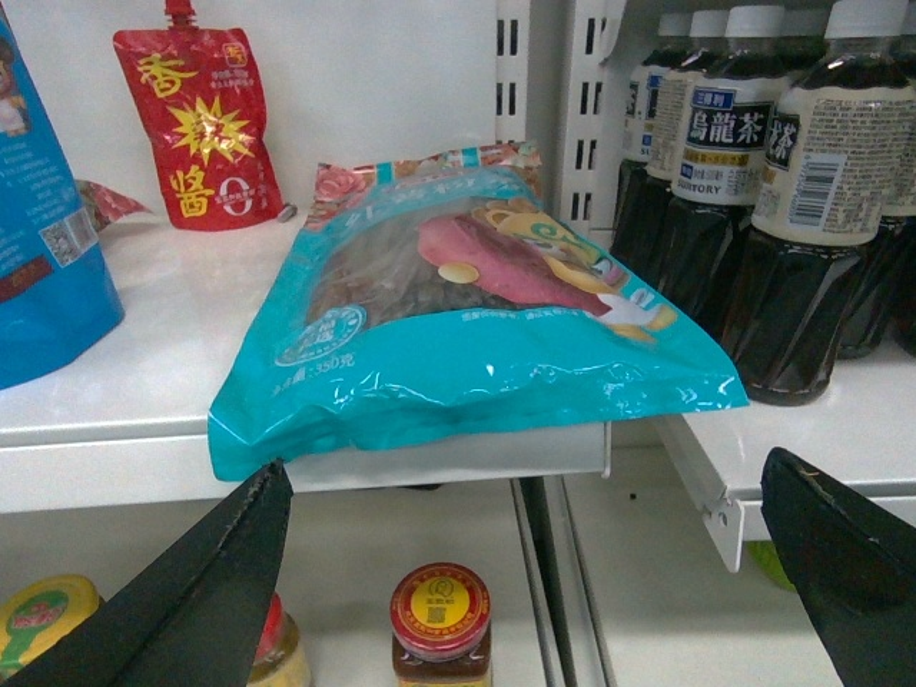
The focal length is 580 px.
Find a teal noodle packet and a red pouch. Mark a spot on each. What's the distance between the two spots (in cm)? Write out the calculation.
Teal noodle packet: pixel (444, 311), depth ≈ 24.4 cm
Red pouch: pixel (192, 78), depth ≈ 43.5 cm
Difference in the image plane ≈ 28.0 cm
Depth difference = 43.5 − 24.4 = 19.1 cm
Total distance = √(difference in the image plane² + depth difference²) = √(28.0² + 19.1²) = 33.9 cm
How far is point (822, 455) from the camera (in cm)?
30.4
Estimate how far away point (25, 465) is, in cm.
24.6
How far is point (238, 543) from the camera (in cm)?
7.9
